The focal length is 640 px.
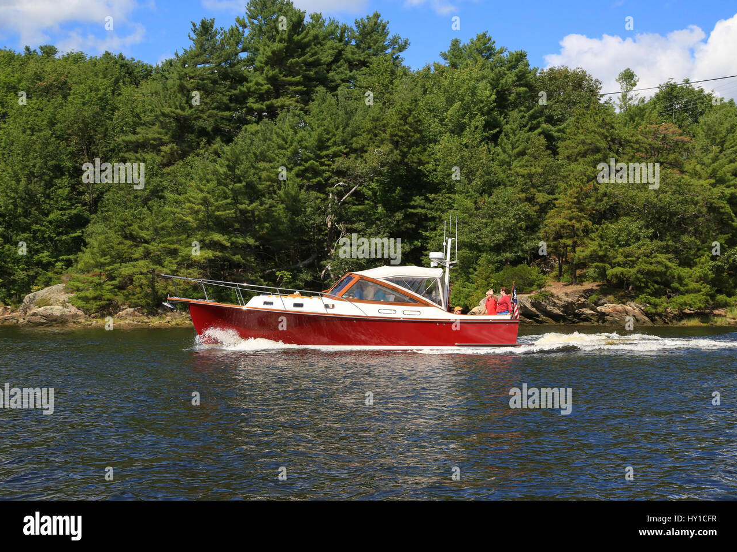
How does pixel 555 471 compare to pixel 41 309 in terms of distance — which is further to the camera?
pixel 41 309

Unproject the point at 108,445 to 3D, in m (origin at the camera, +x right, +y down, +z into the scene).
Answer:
(-5.28, 3.45, 12.95)

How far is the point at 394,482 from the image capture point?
1093 centimetres

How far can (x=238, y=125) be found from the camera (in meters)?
65.7

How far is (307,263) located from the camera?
49605 millimetres

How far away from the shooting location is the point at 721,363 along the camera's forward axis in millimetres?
22238

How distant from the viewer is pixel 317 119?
50666 mm

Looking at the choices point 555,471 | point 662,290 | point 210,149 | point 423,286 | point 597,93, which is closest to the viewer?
point 555,471

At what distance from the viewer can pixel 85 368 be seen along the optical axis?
22288mm

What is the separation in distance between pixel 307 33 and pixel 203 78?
11.5 metres

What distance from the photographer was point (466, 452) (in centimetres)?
1264

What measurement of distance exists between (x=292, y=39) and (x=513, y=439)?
57.5 m

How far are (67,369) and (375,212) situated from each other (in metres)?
31.1

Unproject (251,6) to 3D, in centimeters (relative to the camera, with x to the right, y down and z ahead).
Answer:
(-1291, -2987, 7034)

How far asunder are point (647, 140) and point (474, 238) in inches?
615

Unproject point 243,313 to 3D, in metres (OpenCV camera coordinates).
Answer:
(-5.09, 1.52, 25.95)

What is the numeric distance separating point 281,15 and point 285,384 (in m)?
56.5

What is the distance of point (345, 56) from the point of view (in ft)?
246

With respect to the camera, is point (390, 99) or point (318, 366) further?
point (390, 99)

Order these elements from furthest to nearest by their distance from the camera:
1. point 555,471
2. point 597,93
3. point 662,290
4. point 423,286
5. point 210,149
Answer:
point 597,93 > point 210,149 > point 662,290 > point 423,286 > point 555,471

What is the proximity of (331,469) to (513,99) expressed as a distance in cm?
6314

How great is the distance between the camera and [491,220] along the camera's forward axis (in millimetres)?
45918

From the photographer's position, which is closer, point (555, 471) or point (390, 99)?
point (555, 471)
